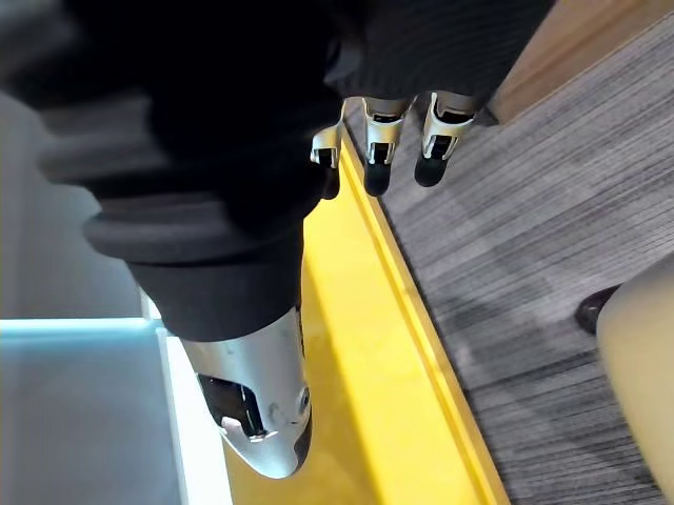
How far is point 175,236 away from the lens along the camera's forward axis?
0.049m

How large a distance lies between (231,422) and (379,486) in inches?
18.09

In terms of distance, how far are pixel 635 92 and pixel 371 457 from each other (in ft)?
2.242

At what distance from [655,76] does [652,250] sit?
27.2cm

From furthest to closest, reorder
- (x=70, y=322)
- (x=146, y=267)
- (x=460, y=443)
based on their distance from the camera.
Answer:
(x=70, y=322)
(x=460, y=443)
(x=146, y=267)

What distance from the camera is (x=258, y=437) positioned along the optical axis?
0.074 metres

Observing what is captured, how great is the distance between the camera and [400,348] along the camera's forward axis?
0.442 meters

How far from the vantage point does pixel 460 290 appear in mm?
603

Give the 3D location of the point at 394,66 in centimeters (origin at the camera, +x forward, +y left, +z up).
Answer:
(6.0, -1.2, 3.7)

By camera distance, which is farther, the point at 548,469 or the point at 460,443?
the point at 548,469

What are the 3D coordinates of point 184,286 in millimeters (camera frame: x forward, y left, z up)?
(55, 25, -4)

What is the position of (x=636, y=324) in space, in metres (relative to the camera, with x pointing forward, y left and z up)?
(0.147, -0.143, -0.028)

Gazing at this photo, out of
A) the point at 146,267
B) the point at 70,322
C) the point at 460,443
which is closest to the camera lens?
the point at 146,267

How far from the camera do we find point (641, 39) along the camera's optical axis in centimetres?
48.8

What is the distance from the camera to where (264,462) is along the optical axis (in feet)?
0.266

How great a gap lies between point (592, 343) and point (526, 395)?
5.05 inches

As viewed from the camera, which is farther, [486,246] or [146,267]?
[486,246]

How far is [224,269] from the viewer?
2.13 inches

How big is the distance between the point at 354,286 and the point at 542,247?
0.329 meters

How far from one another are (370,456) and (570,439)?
313 mm

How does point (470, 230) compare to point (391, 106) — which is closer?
point (391, 106)

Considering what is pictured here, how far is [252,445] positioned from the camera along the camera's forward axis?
7.6cm

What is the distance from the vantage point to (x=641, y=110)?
1.577ft
